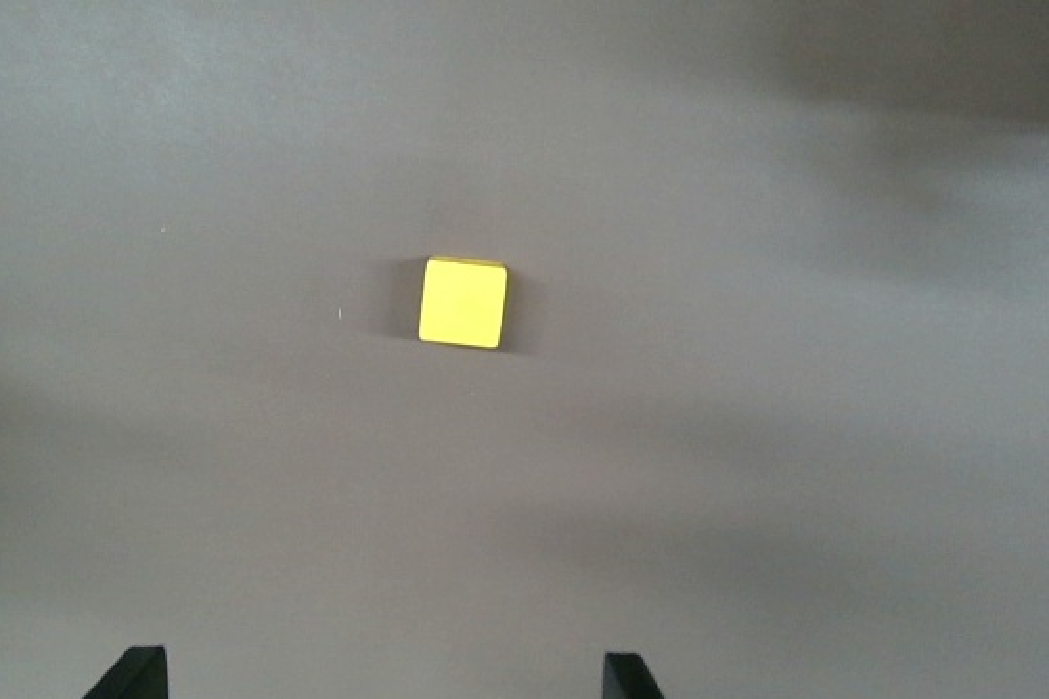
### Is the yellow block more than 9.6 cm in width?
Nope.

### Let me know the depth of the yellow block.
About 45.5 cm from the camera.

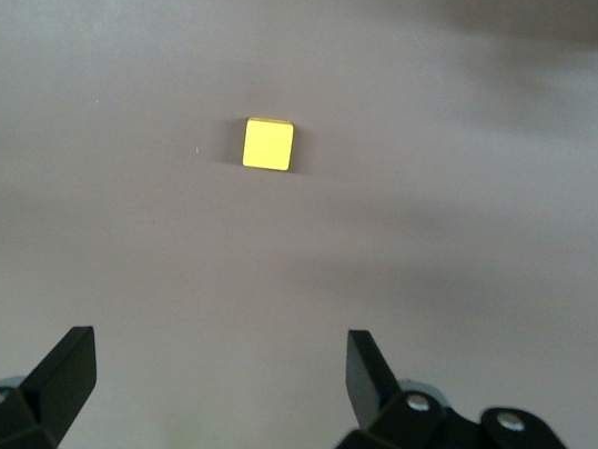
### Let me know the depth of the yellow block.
About 46.2 cm from the camera.

